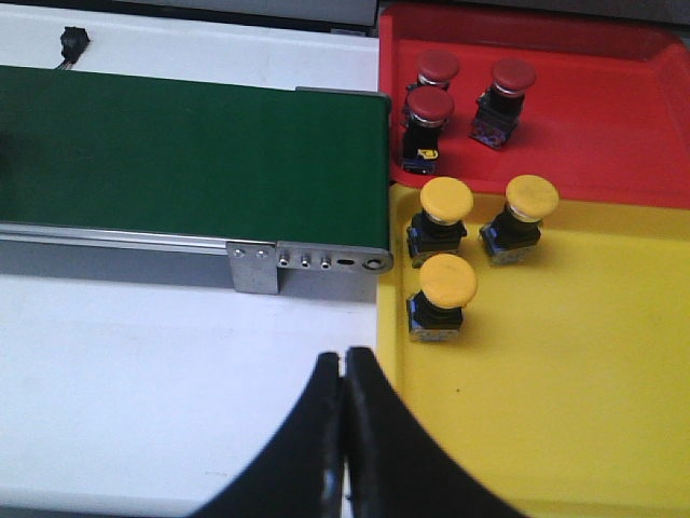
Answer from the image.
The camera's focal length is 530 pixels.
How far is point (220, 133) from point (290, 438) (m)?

approx 0.356 m

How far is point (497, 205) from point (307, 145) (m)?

approx 0.166 m

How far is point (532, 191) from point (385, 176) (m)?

approx 0.105 m

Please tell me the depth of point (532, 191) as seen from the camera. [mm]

Somewhere near 383 mm.

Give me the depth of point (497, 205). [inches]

Roughly 17.5 in.

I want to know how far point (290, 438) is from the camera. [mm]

Estimated at 78 mm.

